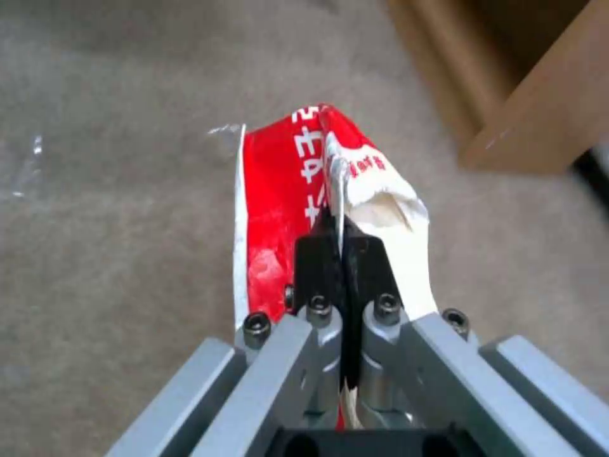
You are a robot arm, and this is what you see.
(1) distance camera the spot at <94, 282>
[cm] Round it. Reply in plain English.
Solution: Around 21 centimeters.
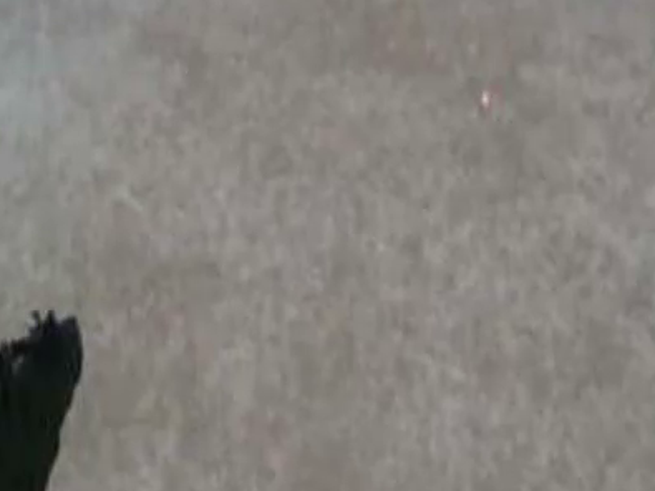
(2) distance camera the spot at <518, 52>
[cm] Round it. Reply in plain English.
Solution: Around 44 centimeters.
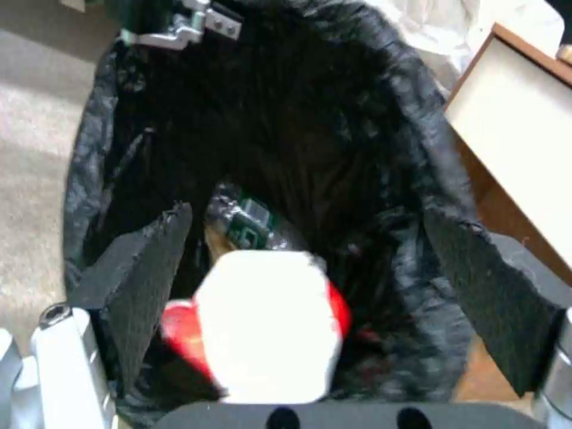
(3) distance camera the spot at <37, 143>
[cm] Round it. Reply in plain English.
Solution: Around 49 centimeters.
